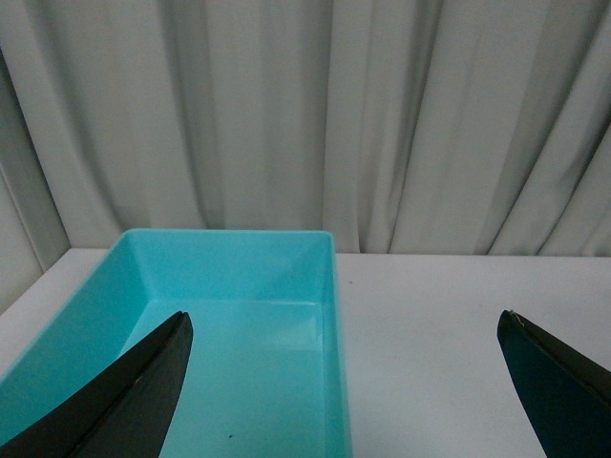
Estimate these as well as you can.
The arm's lateral step to align the jaws with the turquoise bin @ x=104, y=295 is 21.7 cm to the left.
The gripper's remaining advance to be level with the turquoise bin @ x=104, y=295 is 23.2 cm.
